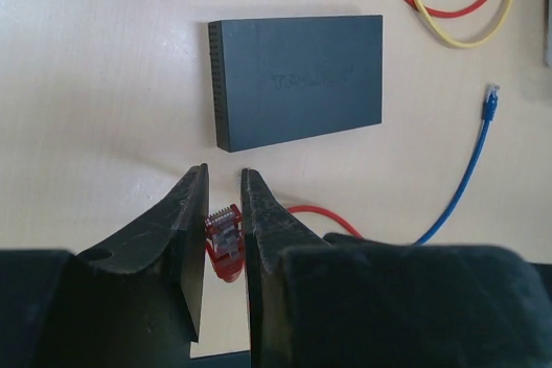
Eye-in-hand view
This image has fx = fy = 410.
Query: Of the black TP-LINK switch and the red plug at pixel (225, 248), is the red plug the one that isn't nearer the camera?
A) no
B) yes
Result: A
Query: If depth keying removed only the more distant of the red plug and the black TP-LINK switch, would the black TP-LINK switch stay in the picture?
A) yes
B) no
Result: B
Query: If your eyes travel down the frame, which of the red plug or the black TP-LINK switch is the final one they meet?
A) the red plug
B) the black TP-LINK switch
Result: A
